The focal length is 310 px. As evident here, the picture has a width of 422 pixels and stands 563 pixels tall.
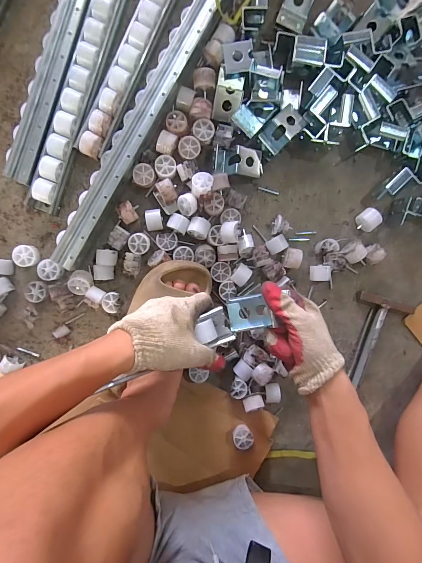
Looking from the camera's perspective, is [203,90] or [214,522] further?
[203,90]

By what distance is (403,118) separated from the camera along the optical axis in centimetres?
52.8

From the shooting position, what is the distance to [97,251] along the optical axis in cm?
50.7

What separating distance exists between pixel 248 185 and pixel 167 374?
1.115 ft

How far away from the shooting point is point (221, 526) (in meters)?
0.434

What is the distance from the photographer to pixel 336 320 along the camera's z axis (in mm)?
569

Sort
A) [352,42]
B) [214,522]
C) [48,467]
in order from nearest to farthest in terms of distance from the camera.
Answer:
[48,467] → [214,522] → [352,42]

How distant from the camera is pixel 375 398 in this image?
57.7 centimetres

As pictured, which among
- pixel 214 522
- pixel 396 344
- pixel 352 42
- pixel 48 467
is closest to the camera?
pixel 48 467

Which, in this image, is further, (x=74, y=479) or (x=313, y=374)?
(x=313, y=374)

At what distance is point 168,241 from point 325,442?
356mm

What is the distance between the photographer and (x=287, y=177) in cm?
54.1

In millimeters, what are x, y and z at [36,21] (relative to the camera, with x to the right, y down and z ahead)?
(-279, -414, 486)

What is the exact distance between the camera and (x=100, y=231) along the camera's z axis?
0.519 meters

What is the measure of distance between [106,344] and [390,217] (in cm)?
52.9

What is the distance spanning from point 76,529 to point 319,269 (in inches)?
18.56

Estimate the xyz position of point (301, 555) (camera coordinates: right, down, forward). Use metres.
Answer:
(0.127, 0.385, 0.442)

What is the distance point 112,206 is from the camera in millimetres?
519

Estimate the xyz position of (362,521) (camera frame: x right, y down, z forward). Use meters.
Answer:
(0.157, 0.250, 0.329)

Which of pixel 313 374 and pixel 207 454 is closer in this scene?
pixel 313 374

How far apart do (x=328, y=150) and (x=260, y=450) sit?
541 mm

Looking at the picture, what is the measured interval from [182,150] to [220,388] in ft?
1.354

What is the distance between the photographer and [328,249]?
53.8 cm
